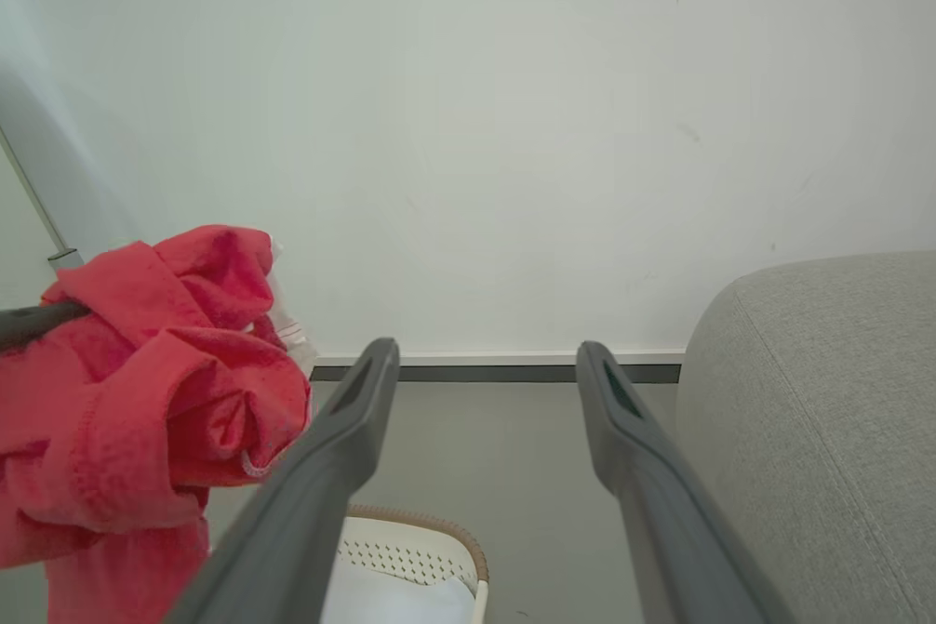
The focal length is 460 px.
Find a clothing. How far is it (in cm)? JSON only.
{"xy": [79, 441], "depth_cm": 16.5}
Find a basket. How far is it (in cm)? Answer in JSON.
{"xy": [409, 546], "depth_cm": 50.1}
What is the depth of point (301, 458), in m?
0.076
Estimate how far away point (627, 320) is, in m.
0.795
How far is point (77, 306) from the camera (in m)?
0.222
